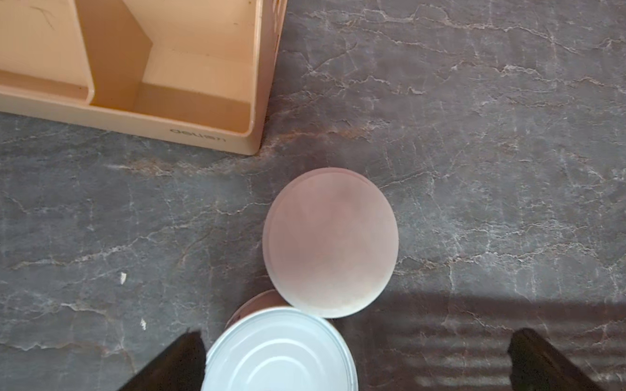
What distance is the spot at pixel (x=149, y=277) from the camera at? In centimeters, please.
Estimated at 21.8 centimeters.

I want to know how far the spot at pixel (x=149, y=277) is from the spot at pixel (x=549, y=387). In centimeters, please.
It comes to 21.3 centimeters.

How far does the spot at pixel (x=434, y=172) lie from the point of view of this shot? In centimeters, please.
Looks like 24.0 centimeters.

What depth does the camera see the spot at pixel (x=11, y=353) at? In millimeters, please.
The camera is 209 millimeters from the spot at pixel (x=11, y=353).

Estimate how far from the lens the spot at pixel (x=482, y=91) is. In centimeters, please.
Depth: 25.2 centimeters.

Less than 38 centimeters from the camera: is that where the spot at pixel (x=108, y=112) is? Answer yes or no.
Yes

